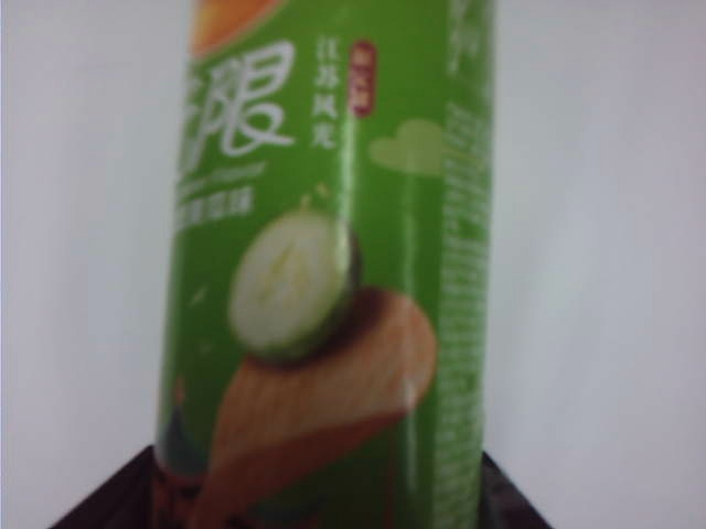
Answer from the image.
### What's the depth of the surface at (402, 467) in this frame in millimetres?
Roughly 65 mm from the viewpoint.

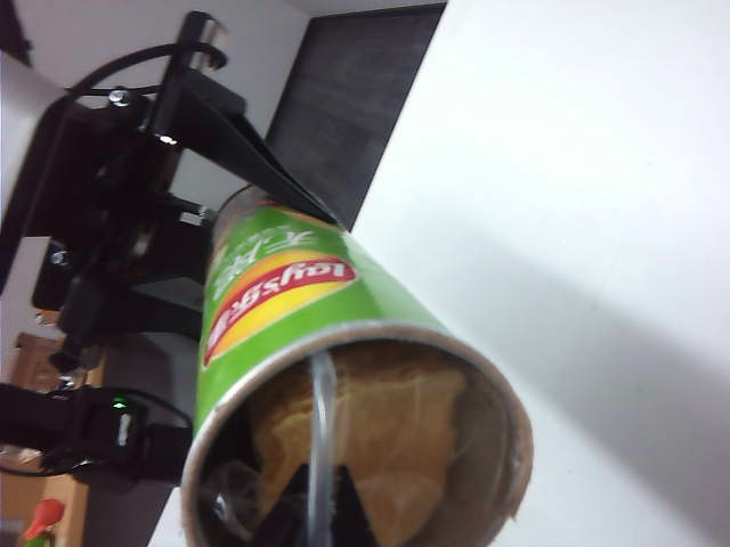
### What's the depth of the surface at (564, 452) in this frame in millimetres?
Roughly 296 mm from the viewpoint.

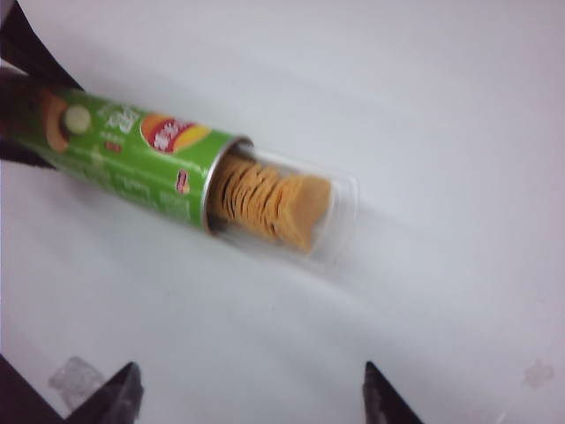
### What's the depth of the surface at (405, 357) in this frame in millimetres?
Roughly 250 mm from the viewpoint.

